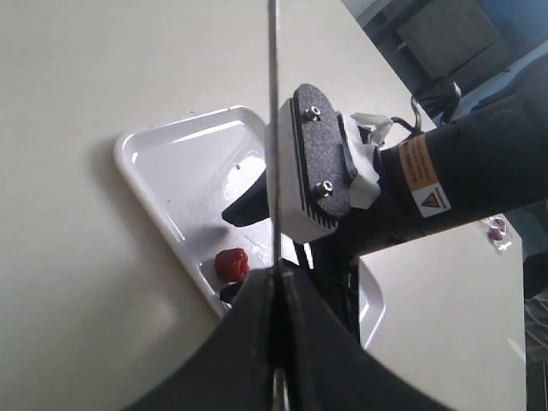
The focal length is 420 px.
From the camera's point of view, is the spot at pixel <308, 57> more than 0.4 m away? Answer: yes
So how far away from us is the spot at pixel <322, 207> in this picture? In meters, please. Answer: about 0.181 m
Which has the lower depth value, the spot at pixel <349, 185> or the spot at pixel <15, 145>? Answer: the spot at pixel <349, 185>
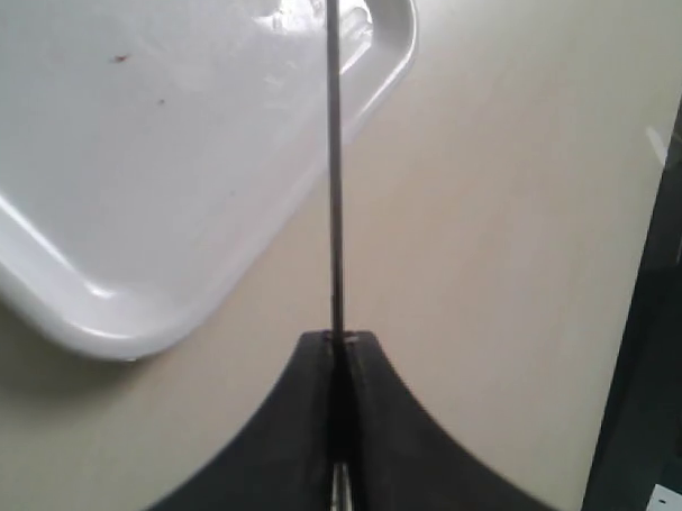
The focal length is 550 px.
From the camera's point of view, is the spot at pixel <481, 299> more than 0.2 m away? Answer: yes
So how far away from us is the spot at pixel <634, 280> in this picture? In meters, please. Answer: about 0.408 m
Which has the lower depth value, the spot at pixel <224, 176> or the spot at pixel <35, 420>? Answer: the spot at pixel <35, 420>
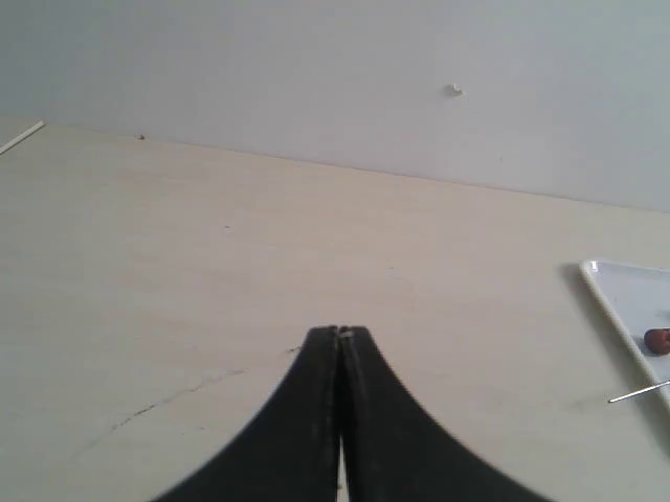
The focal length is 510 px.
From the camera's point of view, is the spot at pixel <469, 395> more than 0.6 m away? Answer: no
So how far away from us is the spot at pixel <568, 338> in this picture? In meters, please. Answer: about 0.441 m
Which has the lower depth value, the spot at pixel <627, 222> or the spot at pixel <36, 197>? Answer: the spot at pixel <36, 197>
